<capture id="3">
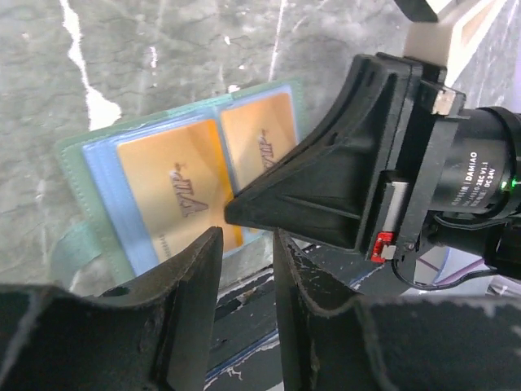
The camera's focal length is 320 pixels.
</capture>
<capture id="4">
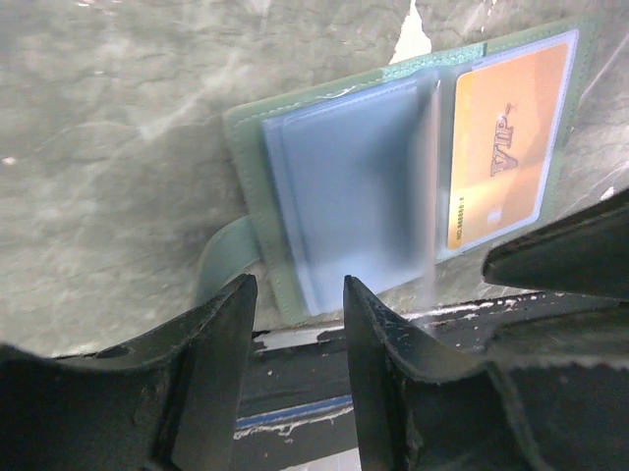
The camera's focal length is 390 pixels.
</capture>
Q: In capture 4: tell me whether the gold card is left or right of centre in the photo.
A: right
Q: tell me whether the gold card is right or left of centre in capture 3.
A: left
